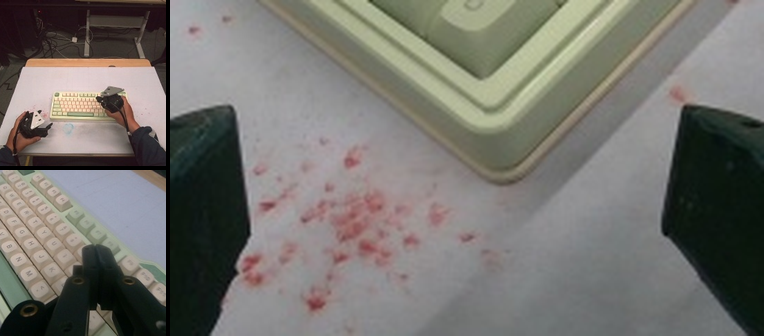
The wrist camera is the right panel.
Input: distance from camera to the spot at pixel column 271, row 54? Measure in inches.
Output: 6.8 inches
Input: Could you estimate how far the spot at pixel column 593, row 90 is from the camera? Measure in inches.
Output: 5.3 inches
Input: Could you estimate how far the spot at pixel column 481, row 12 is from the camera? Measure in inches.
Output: 4.8 inches
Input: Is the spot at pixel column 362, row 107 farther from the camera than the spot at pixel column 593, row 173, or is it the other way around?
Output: the spot at pixel column 362, row 107
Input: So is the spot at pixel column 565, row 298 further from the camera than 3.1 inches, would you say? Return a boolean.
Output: true
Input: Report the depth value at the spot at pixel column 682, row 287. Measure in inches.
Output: 4.6 inches
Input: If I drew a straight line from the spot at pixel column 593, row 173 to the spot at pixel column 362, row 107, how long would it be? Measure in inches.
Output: 2.4 inches
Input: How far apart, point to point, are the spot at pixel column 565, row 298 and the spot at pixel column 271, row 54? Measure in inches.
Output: 4.4 inches
